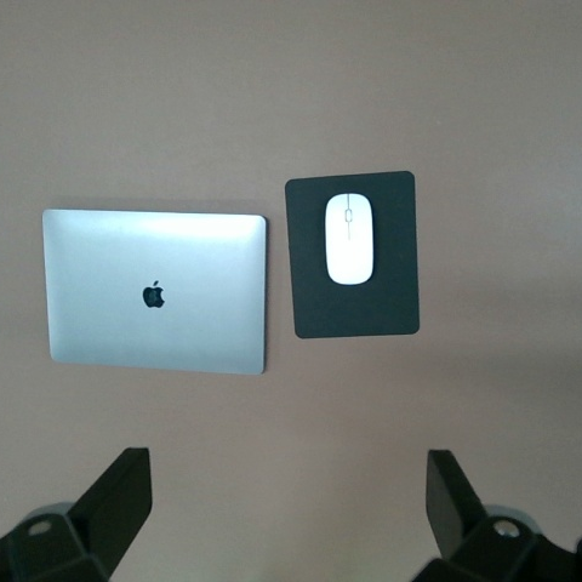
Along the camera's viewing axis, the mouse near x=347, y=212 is 0.578 m out.
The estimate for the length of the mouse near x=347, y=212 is 0.113 m.
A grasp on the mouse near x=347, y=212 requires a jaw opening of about 0.059 m.
